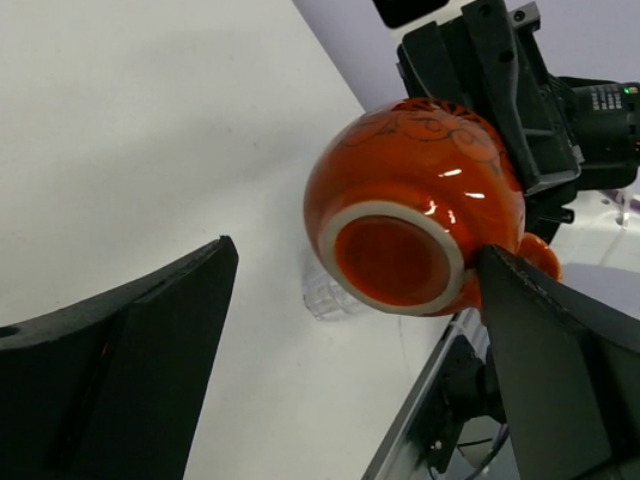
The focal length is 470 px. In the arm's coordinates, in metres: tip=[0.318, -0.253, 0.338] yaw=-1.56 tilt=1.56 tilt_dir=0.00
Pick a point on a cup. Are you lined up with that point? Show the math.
Cup: at (414, 187)
Spot straight below the gripper: (57, 422)
Gap right in the image ≈ 0.004 m
Gap up in the image ≈ 0.016 m
Image right, in the arm's axes = (cos(yaw), sin(yaw)) = (cos(-1.56), sin(-1.56)) = (0.011, -1.000)
Image up, in the arm's axes = (-sin(yaw), cos(yaw)) = (1.000, 0.011)
Move = gap right * image right + gap up * image up = 0.004 * (0.011, -1.000) + 0.016 * (1.000, 0.011) = (0.016, -0.004) m
Target = tip + move = (0.318, -0.253) + (0.016, -0.004) = (0.334, -0.257) m
Distance to move = sqrt(0.016^2 + (-0.004)^2) = 0.016 m
Lined up (within 0.02 m)? 0.016 < 0.02, so yes
